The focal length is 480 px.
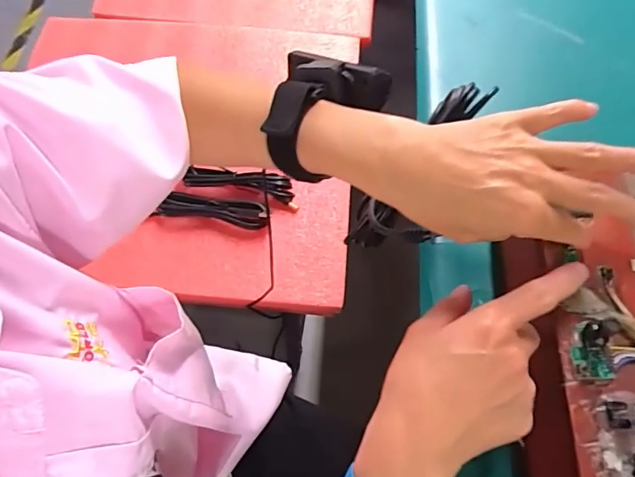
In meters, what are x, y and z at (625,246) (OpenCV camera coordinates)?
(0.195, 0.005, 0.301)

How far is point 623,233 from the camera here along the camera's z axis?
304mm

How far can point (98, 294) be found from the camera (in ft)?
0.945

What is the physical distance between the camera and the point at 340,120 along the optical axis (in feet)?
0.928

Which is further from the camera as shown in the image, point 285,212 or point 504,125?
point 285,212

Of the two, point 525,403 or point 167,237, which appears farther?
point 167,237

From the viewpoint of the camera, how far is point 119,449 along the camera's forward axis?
255mm

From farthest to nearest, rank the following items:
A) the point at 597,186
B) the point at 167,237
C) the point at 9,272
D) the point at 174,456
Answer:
the point at 167,237 > the point at 174,456 > the point at 597,186 > the point at 9,272

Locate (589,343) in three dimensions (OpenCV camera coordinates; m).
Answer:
(0.153, 0.059, 0.268)

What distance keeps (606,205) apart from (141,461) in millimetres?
296

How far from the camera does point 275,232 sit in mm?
612

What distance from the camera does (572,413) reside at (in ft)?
0.859

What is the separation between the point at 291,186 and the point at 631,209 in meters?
0.422

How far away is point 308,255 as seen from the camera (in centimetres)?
59.9

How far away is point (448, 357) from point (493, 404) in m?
0.031

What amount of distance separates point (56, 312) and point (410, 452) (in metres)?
0.197

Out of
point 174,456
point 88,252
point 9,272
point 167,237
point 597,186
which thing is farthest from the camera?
point 167,237

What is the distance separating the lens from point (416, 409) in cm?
23.7

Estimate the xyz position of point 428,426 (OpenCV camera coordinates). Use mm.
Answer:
(54, 92, 232)

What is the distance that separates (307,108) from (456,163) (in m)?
0.096

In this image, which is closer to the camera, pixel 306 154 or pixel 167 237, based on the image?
pixel 306 154

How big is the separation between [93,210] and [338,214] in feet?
1.266

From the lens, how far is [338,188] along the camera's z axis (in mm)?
639
